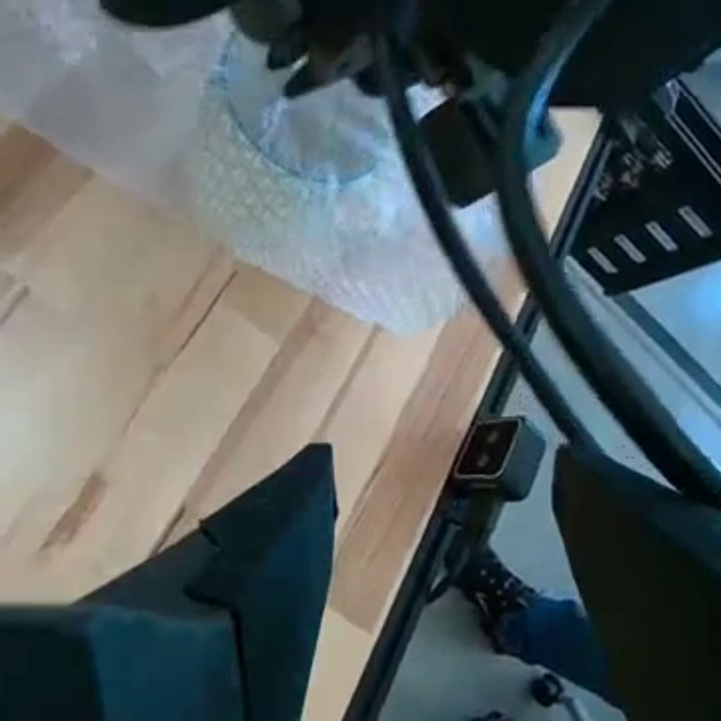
The bubble wrap near (159, 107) lies ahead of the gripper tips, along the gripper axis, by 30.2 cm.
The bubble wrap near (159, 107) is positioned to the gripper's left.
